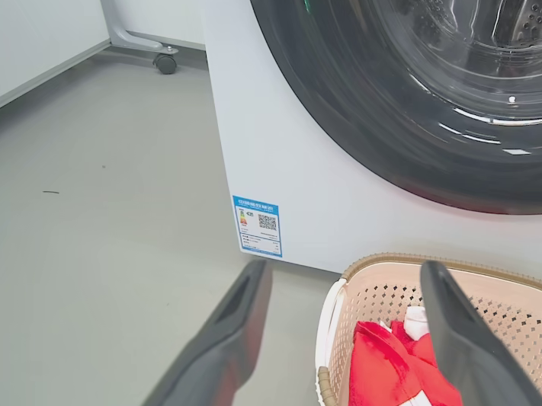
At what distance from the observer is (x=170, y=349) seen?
45.9 cm

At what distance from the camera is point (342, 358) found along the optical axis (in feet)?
1.187

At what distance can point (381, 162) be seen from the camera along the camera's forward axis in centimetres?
35.5

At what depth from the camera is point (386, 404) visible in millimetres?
331

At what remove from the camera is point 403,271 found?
403 millimetres

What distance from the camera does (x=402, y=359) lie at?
35.7 cm

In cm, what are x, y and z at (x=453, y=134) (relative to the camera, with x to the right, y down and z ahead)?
(16.6, -6.4, 31.9)

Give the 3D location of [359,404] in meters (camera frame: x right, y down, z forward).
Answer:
(0.083, 0.195, 0.336)

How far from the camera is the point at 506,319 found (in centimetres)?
37.2

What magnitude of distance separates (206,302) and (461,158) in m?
0.362

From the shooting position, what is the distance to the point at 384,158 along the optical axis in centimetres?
35.2

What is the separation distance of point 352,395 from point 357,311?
97 millimetres

